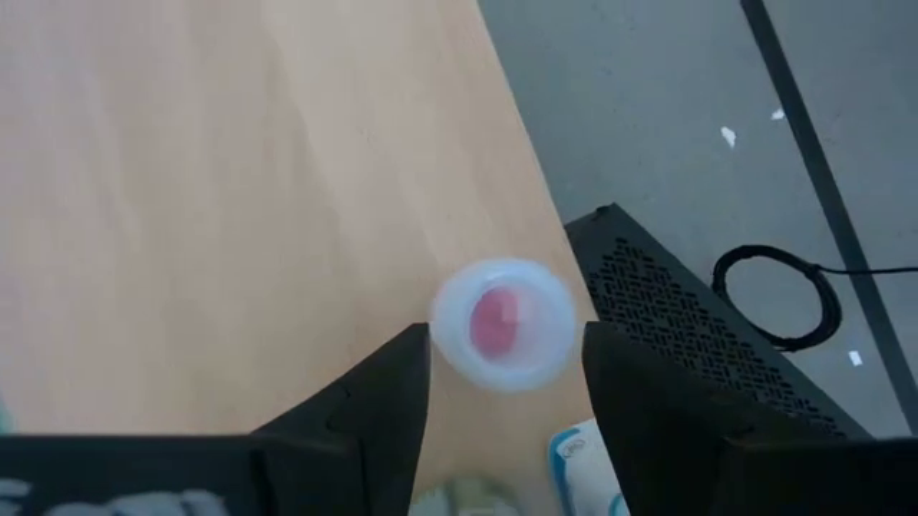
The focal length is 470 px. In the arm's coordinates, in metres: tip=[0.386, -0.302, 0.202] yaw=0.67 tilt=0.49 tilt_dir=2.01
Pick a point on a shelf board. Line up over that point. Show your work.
Shelf board: at (217, 188)
Spot straight below the gripper: (468, 333)
Offset right in the picture ~ -0.089 m
Offset up in the picture ~ 0.050 m
Picture right, in the arm's axes = (cos(yaw), sin(yaw)) = (cos(0.67), sin(0.67)) = (0.784, 0.621)
Picture up, in the arm's axes = (-sin(yaw), cos(yaw)) = (-0.621, 0.784)
Move = offset right * picture right + offset up * picture up = -0.089 * (0.784, 0.621) + 0.050 * (-0.621, 0.784) = (-0.101, -0.016) m
Target = tip + move = (0.386, -0.302) + (-0.101, -0.016) = (0.285, -0.318) m
Distance to move = sqrt((-0.101)**2 + (-0.016)**2) = 0.102 m
Lined up already (within 0.02 m)? 0.102 >= 0.02, so no
